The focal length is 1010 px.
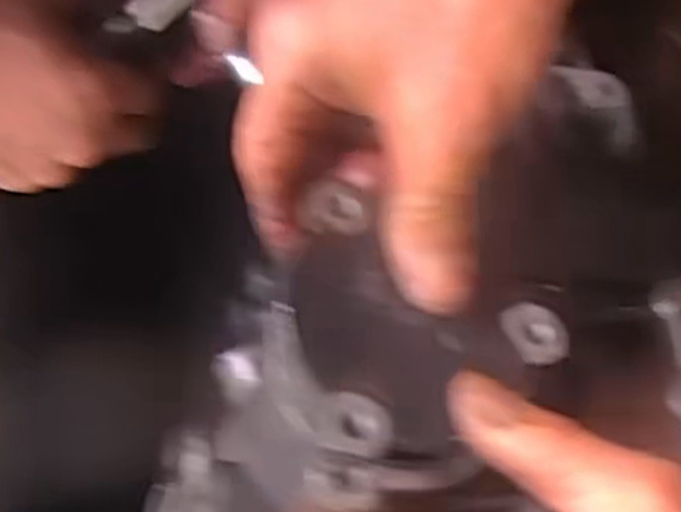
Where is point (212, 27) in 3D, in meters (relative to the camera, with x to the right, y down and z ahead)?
(-0.053, -0.095, 0.436)

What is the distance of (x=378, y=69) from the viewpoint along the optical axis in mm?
277

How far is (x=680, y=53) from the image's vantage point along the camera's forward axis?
1.950ft

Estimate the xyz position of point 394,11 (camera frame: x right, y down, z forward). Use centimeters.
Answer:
(1.5, -6.5, 27.2)

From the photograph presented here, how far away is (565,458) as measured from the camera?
0.255 meters

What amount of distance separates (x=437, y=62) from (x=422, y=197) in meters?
0.037

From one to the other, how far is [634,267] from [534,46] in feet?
0.500

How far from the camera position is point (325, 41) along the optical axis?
0.279 meters

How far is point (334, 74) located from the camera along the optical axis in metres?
0.282

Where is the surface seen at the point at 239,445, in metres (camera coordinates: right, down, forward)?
(-0.037, 0.070, 0.373)

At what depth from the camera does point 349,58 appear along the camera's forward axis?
278 millimetres

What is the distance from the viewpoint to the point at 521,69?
273 millimetres

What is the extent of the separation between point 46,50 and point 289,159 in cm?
13.1

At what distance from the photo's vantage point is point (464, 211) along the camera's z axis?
0.284 meters

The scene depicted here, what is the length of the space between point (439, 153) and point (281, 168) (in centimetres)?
5.1

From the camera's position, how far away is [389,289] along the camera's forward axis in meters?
0.285
